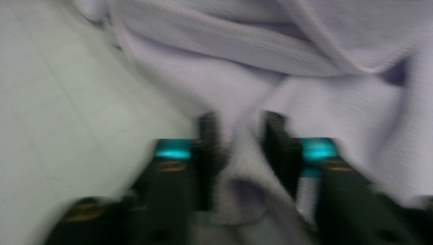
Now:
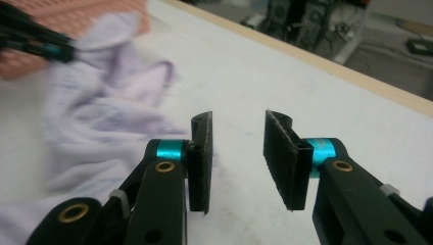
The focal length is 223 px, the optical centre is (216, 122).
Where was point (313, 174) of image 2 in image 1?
on the gripper
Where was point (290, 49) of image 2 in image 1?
out of view
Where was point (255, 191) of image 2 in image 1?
out of view
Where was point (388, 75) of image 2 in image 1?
out of view
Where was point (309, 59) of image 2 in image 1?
out of view
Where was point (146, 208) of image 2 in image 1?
on the gripper
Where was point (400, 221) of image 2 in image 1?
on the gripper
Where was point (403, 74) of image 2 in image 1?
out of view
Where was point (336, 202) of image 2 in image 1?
on the gripper
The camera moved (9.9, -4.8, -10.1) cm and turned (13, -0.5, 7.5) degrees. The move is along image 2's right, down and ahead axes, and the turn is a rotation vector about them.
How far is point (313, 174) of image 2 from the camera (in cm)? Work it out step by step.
Same point in image 1: it moves with the camera, so can't triangulate
Estimated depth ~ 7.6 cm
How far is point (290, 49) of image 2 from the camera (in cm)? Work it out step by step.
Same point in image 1: out of view, so can't triangulate
Estimated depth ~ 44.5 cm
